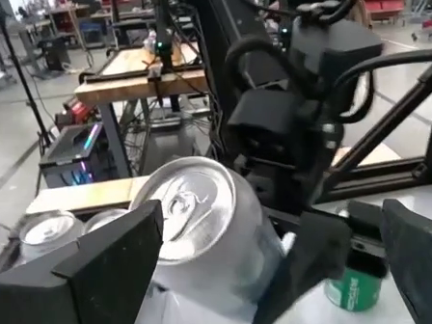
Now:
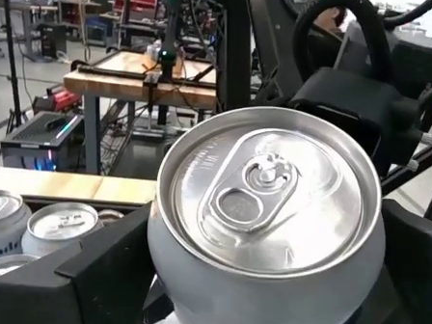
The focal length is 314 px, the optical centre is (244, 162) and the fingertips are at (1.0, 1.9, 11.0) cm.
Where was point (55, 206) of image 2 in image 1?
[100, 215]
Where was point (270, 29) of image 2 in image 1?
[233, 25]
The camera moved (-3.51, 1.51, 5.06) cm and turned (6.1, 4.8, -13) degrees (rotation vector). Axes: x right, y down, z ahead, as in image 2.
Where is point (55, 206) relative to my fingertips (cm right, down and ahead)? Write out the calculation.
Match in image 1: (100, 215)
Lens distortion: small
Without the rotation = (100, 215) rotated by (-6.1, -4.8, 13) degrees = (51, 214)
Parallax in y = 214 - 206 = 8 px, too small to triangulate
Depth: about 28.1 cm
Right of the camera: about -17.1 cm
Down from the camera: about 4.0 cm
Offset = (right, down, depth) - fingertips = (-17.1, 4.0, 28.1) - (1.0, 1.9, 11.0) = (-18.1, 2.1, 17.1) cm
Between the fingers? no
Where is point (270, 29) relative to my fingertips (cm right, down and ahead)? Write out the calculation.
Match in image 1: (233, 25)
Lens distortion: small
Without the rotation = (233, 25) rotated by (-6.1, -4.8, 13) degrees = (234, 61)
Parallax in x = 234 - 270 = -36 px
Pixels from centre = 234 - 244 = -10 px
Depth = (focal length * move right - pixels from centre * move ahead) / parallax = (314 * (-3.51) - (-10) * 5.06) / (-36) = (-1102.14 - (-50.6)) / (-36) = -1051.54 / (-36) = 29.2 cm
Right of the camera: about 2.5 cm
Down from the camera: about -12.5 cm
Offset = (right, down, depth) - fingertips = (2.5, -12.5, 29.2) - (1.0, 1.9, 11.0) = (1.5, -14.4, 18.2) cm
Between the fingers? no
